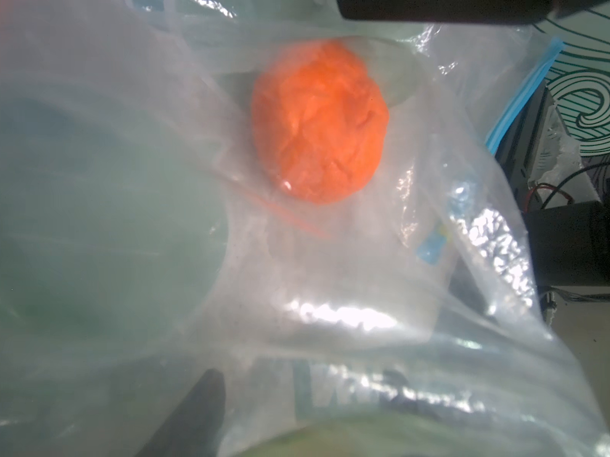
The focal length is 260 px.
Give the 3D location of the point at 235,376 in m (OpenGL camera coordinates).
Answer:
(-0.034, -0.068, -0.125)

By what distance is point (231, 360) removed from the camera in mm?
125

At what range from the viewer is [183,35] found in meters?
0.12

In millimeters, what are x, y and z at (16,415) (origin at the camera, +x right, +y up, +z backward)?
(-98, -60, -85)

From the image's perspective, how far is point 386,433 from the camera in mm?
151

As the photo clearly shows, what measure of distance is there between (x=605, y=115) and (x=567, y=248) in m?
0.33

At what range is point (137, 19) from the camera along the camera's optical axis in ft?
0.37

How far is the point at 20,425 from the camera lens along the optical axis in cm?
8.5

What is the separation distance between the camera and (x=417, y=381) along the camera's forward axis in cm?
17.3

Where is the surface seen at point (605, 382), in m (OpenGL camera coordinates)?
(0.369, -0.178, -0.316)

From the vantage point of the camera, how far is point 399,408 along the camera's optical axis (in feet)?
0.25

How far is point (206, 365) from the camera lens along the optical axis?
118mm

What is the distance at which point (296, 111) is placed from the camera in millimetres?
105

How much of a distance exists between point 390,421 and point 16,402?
0.13m
